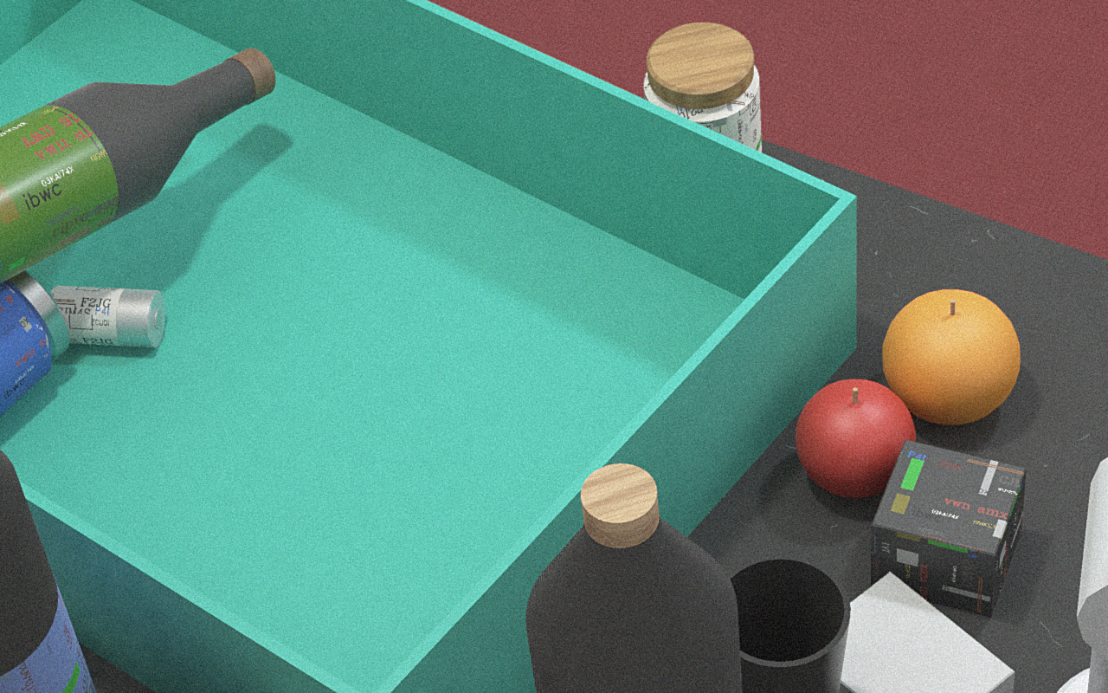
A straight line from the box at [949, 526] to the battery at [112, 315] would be 0.50 meters long.
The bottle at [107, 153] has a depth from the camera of 1.48 meters.
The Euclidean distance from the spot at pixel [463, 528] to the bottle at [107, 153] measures 0.29 meters.
